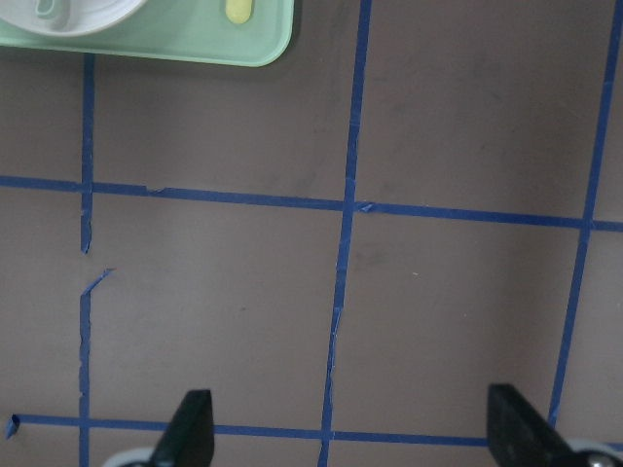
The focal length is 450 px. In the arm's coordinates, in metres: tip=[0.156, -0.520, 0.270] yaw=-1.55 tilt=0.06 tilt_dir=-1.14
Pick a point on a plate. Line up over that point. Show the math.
Plate: at (61, 18)
Spot straight below the gripper: (313, 271)
Error right in the picture ~ -0.215 m
Error up in the picture ~ 0.234 m
Picture right, in the arm's axes = (cos(yaw), sin(yaw)) = (cos(-1.55), sin(-1.55)) = (0.021, -1.000)
Picture up, in the arm's axes = (-sin(yaw), cos(yaw)) = (1.000, 0.021)
Move = error right * picture right + error up * picture up = -0.215 * (0.021, -1.000) + 0.234 * (1.000, 0.021) = (0.229, 0.220) m
Target = tip + move = (0.156, -0.520) + (0.229, 0.220) = (0.385, -0.300) m
Length of the move = sqrt(0.229**2 + 0.220**2) = 0.318 m
Lined up before the move (within 0.02 m)? 0.318 >= 0.02, so no
